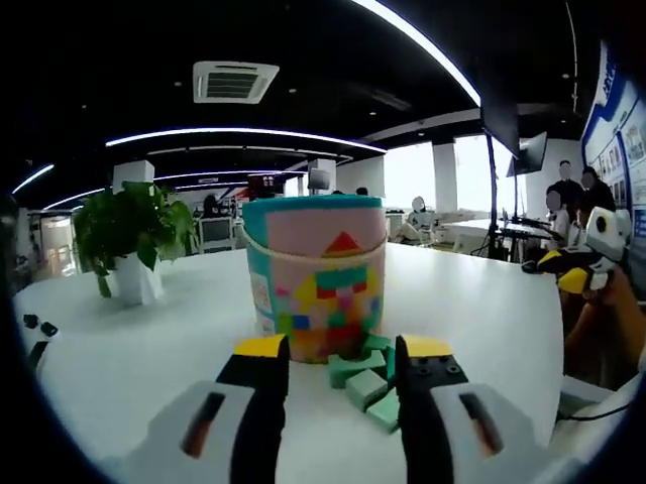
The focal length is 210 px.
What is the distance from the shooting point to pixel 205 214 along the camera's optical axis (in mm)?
2347

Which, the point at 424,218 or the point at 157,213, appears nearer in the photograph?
the point at 157,213

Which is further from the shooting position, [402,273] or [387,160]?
[387,160]

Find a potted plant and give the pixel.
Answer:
[131,237]

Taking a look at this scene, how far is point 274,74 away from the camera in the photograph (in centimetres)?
169.4

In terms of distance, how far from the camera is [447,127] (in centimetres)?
398.0

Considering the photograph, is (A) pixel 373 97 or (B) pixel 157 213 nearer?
(B) pixel 157 213

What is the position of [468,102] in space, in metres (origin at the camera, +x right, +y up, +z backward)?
(2.316, 2.518, -2.563)

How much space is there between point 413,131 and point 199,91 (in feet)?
15.03

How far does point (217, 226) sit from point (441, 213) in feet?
14.80

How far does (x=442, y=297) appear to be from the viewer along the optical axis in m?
0.40

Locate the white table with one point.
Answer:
(151,333)

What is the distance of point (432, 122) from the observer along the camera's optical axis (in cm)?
363.5

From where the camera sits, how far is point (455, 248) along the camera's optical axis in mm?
2046

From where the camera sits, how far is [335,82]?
2417mm

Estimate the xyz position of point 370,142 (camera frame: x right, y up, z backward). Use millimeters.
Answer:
(881, 2697, -5088)

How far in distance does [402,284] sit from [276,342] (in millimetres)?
446

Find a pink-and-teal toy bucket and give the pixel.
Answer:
(316, 274)

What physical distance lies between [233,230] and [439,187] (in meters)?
4.42

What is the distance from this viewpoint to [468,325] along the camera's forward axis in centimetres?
28.7
